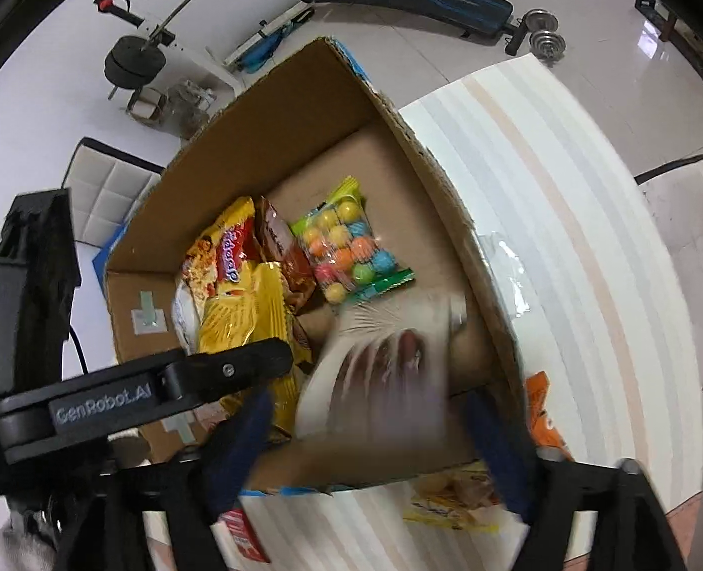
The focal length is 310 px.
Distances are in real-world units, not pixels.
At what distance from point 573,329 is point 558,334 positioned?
0.013 m

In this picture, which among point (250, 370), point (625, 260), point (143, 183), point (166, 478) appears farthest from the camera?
point (143, 183)

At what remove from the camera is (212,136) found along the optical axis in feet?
0.666

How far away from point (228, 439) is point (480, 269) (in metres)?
0.109

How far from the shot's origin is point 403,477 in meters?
0.123

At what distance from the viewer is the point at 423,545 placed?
0.722 ft

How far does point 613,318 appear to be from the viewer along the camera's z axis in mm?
170

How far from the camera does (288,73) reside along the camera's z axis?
175 millimetres

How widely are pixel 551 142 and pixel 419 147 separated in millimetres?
160

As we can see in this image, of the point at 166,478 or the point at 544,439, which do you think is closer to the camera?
the point at 166,478

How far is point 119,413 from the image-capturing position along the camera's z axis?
67 mm

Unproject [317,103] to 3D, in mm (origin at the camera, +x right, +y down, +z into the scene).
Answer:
(-28, -145, 212)

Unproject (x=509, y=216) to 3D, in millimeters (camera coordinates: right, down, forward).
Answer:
(120, -55, 211)

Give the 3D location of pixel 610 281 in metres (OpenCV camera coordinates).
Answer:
(0.195, -0.008, 0.173)

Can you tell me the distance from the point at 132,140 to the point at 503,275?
6.015 ft

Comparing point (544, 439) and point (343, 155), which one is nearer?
point (544, 439)

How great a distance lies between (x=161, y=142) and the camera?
1.440 m

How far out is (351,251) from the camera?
0.224 m

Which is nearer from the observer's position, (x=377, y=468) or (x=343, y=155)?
(x=377, y=468)

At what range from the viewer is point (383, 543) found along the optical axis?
238 millimetres

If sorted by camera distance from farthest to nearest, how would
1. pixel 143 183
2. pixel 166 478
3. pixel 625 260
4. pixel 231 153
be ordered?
pixel 143 183
pixel 231 153
pixel 625 260
pixel 166 478

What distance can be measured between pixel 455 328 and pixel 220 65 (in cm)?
191.4

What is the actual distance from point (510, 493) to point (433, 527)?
238 millimetres
